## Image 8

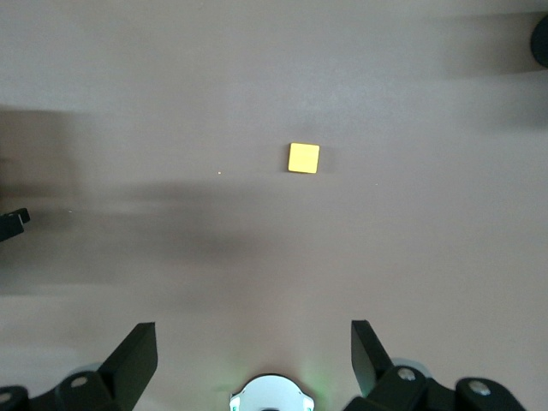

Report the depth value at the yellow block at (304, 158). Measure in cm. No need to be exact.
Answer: Depth: 58 cm.
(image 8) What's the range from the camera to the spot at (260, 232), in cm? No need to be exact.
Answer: I'd estimate 66 cm.
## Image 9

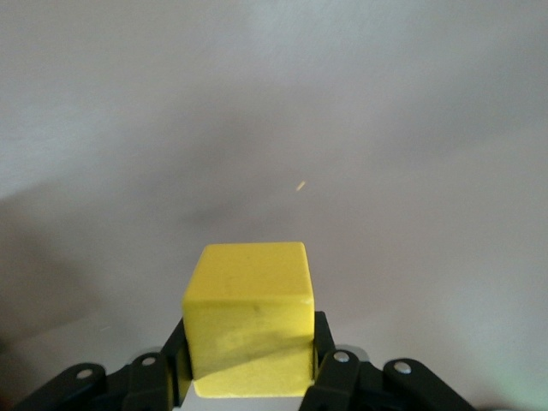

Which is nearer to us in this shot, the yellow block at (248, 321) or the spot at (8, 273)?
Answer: The yellow block at (248, 321), I think.
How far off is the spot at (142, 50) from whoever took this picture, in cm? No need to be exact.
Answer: About 29 cm.
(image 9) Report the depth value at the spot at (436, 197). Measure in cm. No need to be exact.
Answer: The spot at (436, 197) sits about 35 cm away.
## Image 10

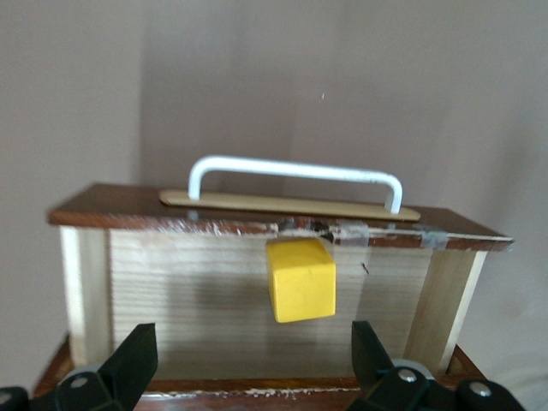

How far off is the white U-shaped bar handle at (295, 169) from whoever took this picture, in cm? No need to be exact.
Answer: Roughly 24 cm.
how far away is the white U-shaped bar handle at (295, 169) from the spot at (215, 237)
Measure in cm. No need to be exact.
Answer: About 9 cm, straight-line.
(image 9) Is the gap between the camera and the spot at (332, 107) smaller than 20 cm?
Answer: Nope.
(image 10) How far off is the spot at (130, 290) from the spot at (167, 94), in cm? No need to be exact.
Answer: That's roughly 20 cm.
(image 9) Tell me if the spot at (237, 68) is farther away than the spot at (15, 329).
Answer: Nope.
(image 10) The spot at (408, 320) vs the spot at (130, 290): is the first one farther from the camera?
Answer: Yep.
